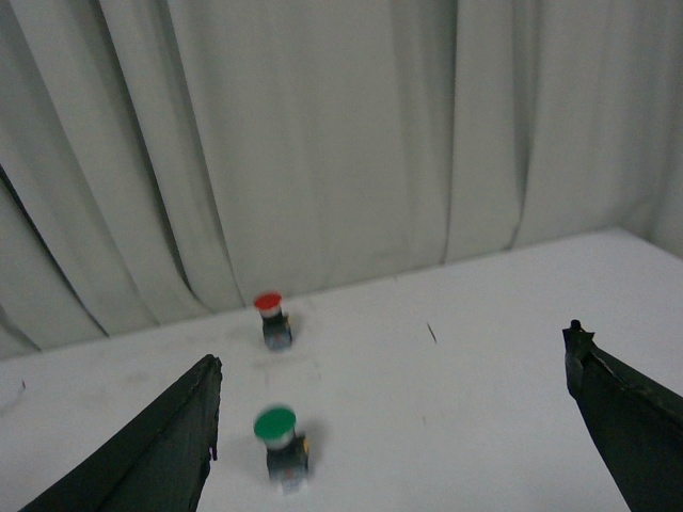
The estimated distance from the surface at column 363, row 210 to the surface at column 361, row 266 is 9.9cm.
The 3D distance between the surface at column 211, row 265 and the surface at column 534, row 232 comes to 52.0cm.
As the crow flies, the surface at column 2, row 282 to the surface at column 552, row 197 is 83.2cm.
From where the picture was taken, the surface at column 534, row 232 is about 70.1cm away.
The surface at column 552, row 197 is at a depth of 66.6cm.
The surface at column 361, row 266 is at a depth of 68.4cm.
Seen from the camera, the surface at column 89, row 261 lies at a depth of 60.5cm.
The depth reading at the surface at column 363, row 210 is 63.1cm.
